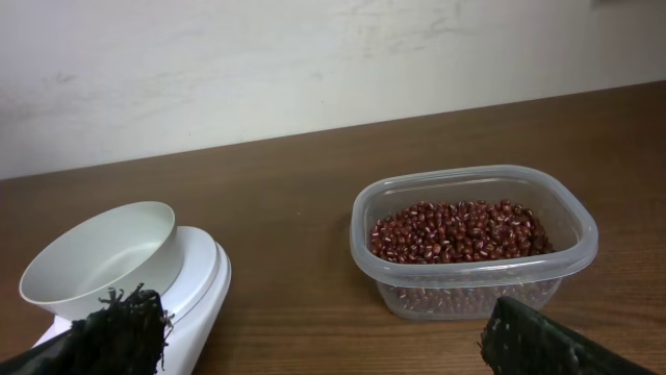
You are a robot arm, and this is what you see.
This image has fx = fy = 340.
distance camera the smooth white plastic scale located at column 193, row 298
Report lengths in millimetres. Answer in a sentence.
I'd say 277 millimeters.
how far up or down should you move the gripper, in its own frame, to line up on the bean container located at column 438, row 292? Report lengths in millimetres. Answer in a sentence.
Move 87 millimeters down.
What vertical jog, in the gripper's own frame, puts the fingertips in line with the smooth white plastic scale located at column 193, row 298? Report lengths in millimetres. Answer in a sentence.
It's 127 millimeters down in the gripper's frame.
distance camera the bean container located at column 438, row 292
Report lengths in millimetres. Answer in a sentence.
I'd say 226 millimeters.
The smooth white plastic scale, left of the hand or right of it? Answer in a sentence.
Pretty sure it's left.
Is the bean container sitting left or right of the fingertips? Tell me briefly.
Right.
